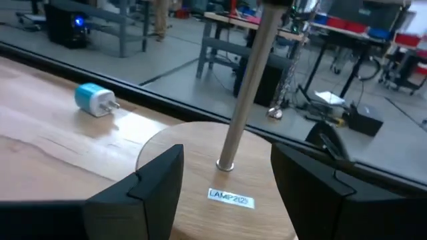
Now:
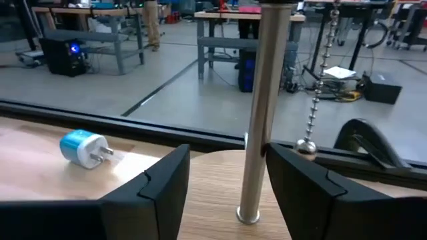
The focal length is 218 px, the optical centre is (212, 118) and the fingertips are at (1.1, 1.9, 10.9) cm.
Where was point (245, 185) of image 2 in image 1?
[226, 145]
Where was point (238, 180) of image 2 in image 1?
[220, 143]
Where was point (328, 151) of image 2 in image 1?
[297, 141]
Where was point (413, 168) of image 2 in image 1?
[357, 164]
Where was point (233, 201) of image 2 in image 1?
[214, 155]
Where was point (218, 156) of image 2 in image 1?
[207, 124]
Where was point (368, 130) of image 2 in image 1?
[331, 131]
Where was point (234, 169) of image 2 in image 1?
[218, 135]
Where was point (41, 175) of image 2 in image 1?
[54, 113]
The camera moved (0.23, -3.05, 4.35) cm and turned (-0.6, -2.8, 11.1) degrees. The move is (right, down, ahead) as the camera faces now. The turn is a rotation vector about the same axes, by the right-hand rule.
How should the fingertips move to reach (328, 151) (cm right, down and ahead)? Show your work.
Same point in image 1: (297, 141)
Lens distortion: small
Without the rotation = (297, 141) rotated by (0.6, 2.8, -11.1) degrees = (312, 121)
Parallax in y = 121 - 151 = -30 px
Pixels from centre = 121 - 118 = 3 px
Depth = (focal length * move down - pixels from centre * move ahead) / parallax = (218 * (-3.05) - 3 * 4.35) / (-30) = (-664.9 - 13.05) / (-30) = -677.95 / (-30) = 22.6 cm
Right of the camera ≈ 12.2 cm
Down from the camera ≈ 3.4 cm
From the fingertips = (right, down, depth) - fingertips = (12.2, 3.4, 22.6) - (1.1, 1.9, 10.9) = (11.1, 1.5, 11.7) cm
Between the fingers? no
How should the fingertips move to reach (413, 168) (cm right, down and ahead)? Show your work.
Same point in image 1: (357, 164)
Lens distortion: small
Without the rotation = (357, 164) rotated by (0.6, 2.8, -11.1) degrees = (379, 132)
Parallax in y = 132 - 168 = -36 px
Pixels from centre = 132 - 118 = 14 px
Depth = (focal length * move down - pixels from centre * move ahead) / parallax = (218 * (-3.05) - 14 * 4.35) / (-36) = (-664.9 - 60.9) / (-36) = -725.8 / (-36) = 20.2 cm
Right of the camera ≈ 19.0 cm
Down from the camera ≈ 4.7 cm
From the fingertips = (right, down, depth) - fingertips = (19.0, 4.7, 20.2) - (1.1, 1.9, 10.9) = (17.9, 2.8, 9.3) cm
Between the fingers? no
